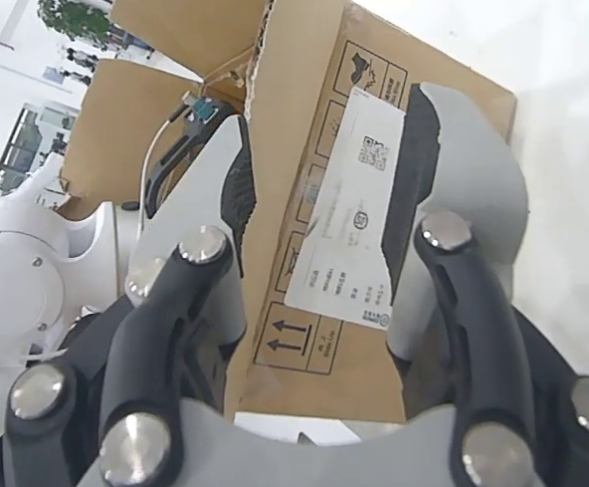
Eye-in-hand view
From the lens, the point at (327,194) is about 10.4in away.
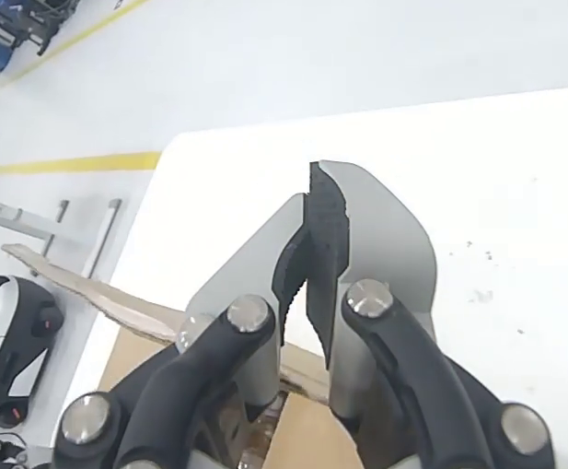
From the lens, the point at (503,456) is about 2.6in away.
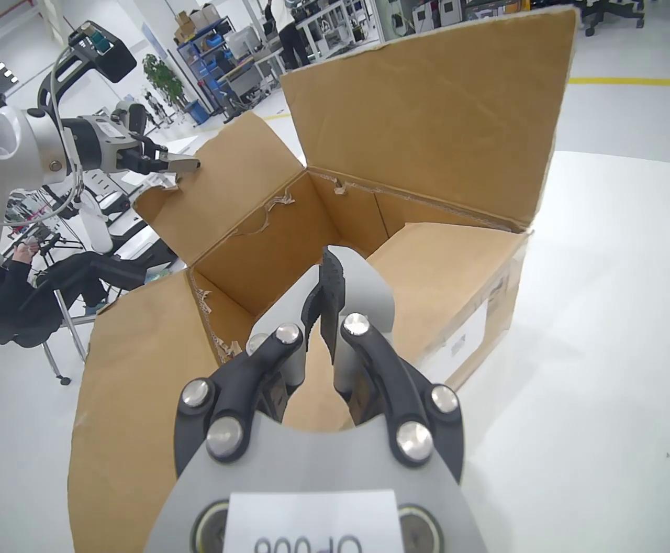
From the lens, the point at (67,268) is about 59.5in away.
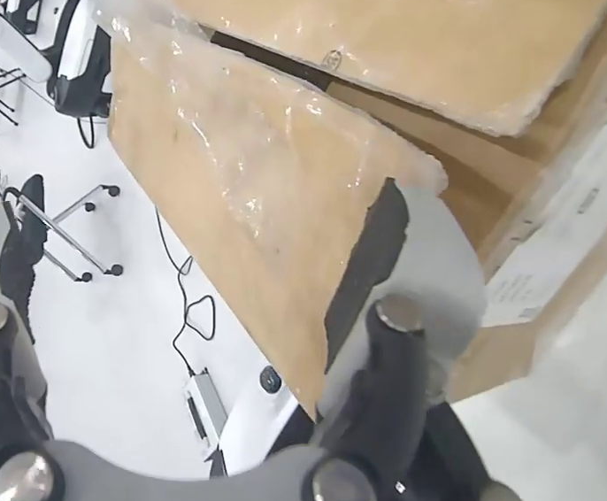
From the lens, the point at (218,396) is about 57.2in away.
